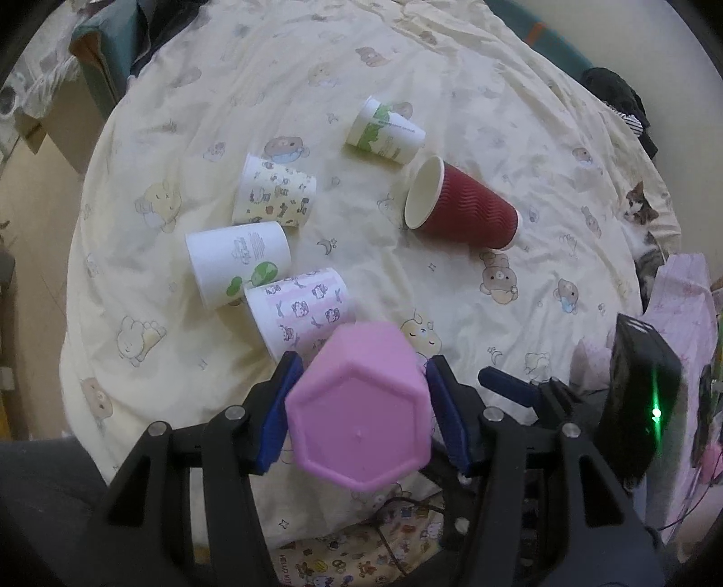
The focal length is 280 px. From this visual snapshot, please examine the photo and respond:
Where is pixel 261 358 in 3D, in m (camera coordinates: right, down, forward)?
(-0.088, 0.059, 0.226)

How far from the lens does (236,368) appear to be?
0.699 ft

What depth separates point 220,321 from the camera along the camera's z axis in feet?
0.758

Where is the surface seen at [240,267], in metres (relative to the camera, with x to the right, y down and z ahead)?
(-0.094, -0.017, 0.199)

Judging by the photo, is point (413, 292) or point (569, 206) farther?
point (569, 206)

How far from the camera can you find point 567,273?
1.141 ft

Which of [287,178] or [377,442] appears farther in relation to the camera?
[287,178]

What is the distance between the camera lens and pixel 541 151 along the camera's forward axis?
416 mm

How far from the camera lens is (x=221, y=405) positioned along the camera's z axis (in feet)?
0.611

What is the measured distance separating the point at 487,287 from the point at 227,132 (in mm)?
383

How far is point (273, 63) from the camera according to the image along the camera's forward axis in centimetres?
33.0

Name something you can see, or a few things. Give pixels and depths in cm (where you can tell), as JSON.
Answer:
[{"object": "cat", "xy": [641, 225]}, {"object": "pink faceted cup", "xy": [359, 406], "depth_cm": 8.1}, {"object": "cream bedspread", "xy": [452, 280], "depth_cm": 30.5}]

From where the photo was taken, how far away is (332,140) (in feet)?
1.039

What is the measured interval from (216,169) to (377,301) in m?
0.242

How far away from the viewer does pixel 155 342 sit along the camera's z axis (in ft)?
0.660

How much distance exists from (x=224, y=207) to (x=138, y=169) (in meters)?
0.125

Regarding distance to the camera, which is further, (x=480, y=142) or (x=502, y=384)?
(x=480, y=142)

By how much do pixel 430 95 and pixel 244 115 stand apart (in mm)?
297
